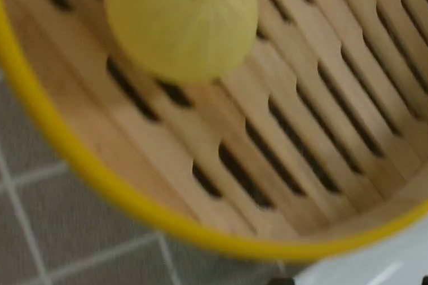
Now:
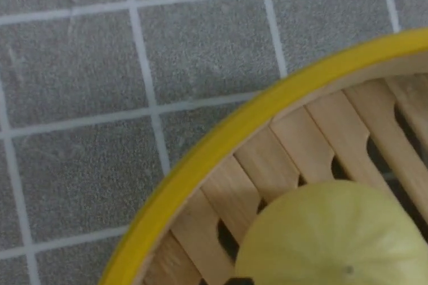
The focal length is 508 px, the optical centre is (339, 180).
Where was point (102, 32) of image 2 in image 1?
out of view
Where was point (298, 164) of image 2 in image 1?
out of view
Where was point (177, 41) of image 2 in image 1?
out of view
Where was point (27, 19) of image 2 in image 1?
out of view
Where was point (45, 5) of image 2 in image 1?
out of view
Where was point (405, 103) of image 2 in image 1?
out of view
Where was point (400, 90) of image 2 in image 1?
out of view
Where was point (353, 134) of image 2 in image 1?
out of view
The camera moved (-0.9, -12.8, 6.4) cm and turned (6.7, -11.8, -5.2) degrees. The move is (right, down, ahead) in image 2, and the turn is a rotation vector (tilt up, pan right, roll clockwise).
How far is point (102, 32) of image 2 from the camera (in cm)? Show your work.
Match in image 1: out of view, so can't triangulate
Depth: about 19.3 cm
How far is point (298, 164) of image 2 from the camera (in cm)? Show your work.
Match in image 1: out of view, so can't triangulate
Depth: about 17.6 cm
